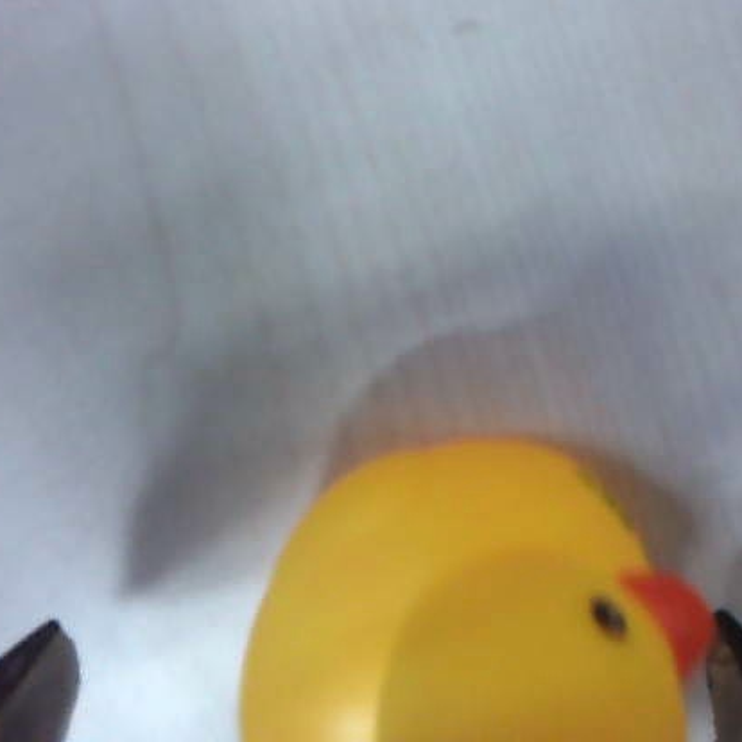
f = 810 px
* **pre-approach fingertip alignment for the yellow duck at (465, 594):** 0.008 meters right and 0.017 meters up
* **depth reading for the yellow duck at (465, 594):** 0.079 meters
